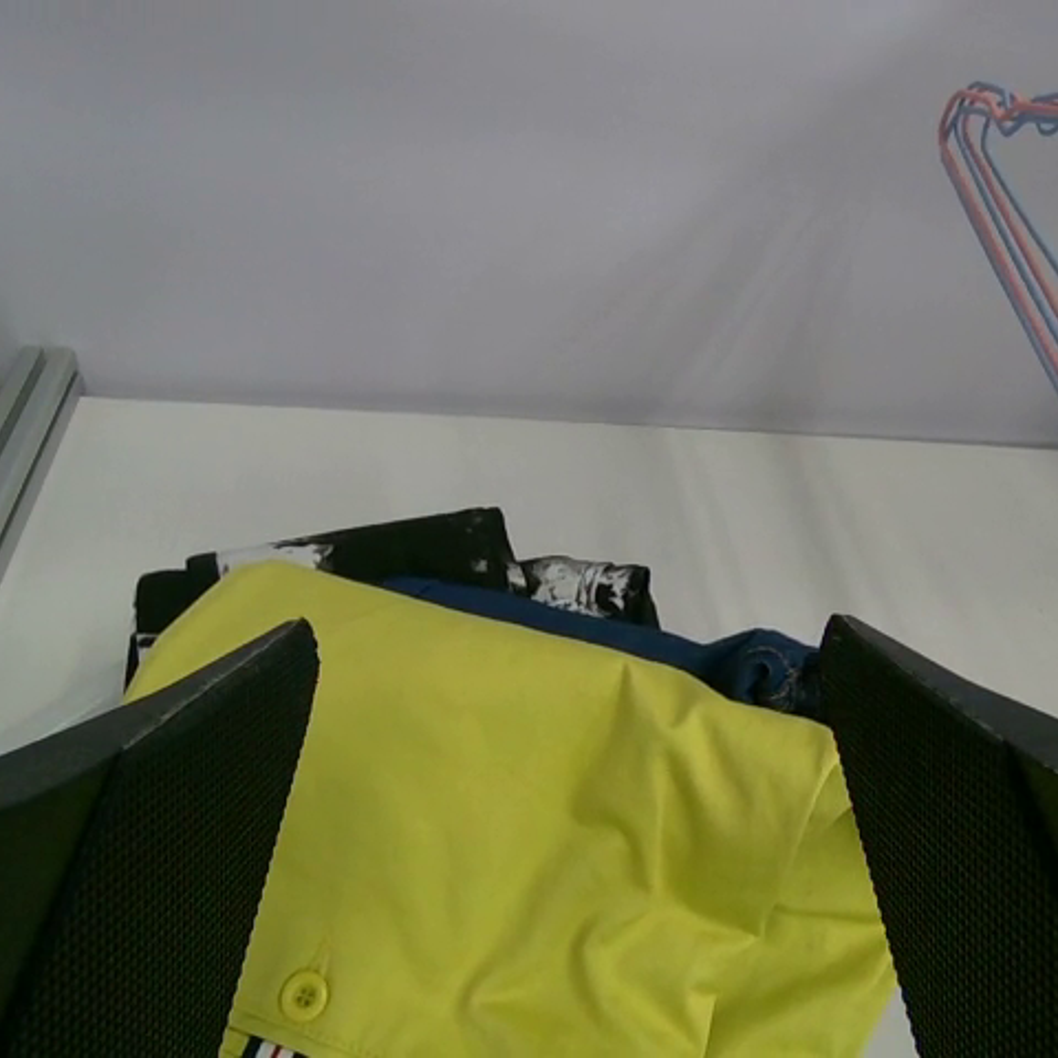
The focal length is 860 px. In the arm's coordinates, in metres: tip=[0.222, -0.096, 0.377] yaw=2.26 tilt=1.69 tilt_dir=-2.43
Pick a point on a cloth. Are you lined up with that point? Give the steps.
Cloth: pixel (547, 849)
Going straight down, the gripper lands at: (484, 1018)
Offset right in the picture ~ 0.017 m
Offset up in the picture ~ 0.046 m
Picture right, in the arm's axes = (cos(yaw), sin(yaw)) = (cos(2.26), sin(2.26)) = (-0.636, 0.772)
Picture up, in the arm's axes = (-sin(yaw), cos(yaw)) = (-0.772, -0.636)
Move = offset right * picture right + offset up * picture up = 0.017 * (-0.636, 0.772) + 0.046 * (-0.772, -0.636) = (-0.046, -0.016) m
New position = tip + move = (0.222, -0.096) + (-0.046, -0.016) = (0.176, -0.112) m
Length of the move = sqrt((-0.046)**2 + (-0.016)**2) = 0.049 m
Lined up (within 0.02 m)? 0.049 >= 0.02, so no
